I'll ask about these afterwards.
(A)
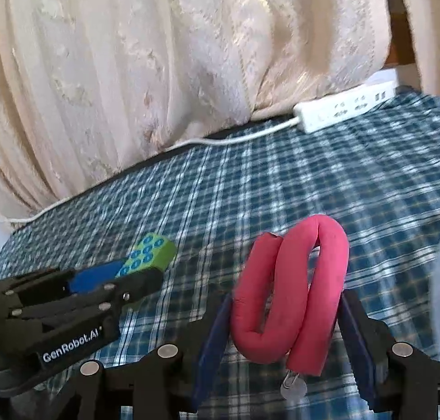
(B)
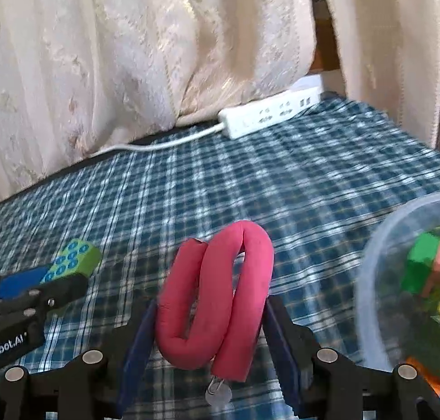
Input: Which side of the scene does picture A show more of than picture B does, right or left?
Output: Left
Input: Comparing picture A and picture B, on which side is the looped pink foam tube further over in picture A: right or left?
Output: Right
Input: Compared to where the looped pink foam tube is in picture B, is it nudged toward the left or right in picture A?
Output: Right
